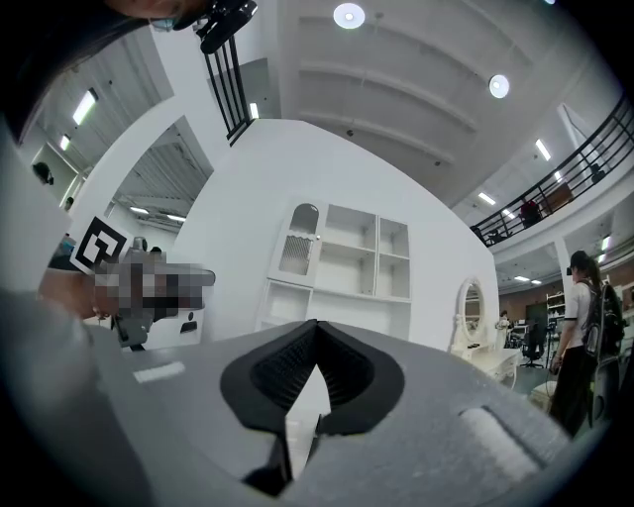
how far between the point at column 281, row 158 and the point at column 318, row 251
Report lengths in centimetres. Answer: They're about 127.0 cm apart.
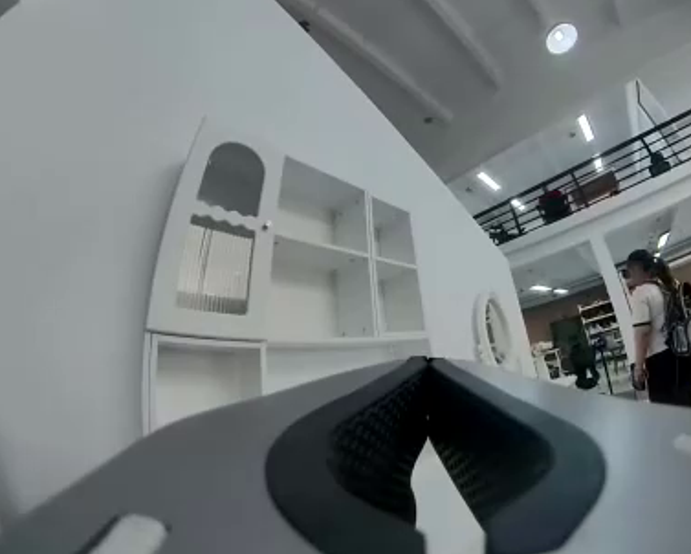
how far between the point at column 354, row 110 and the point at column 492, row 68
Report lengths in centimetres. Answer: They're about 415.8 cm apart.
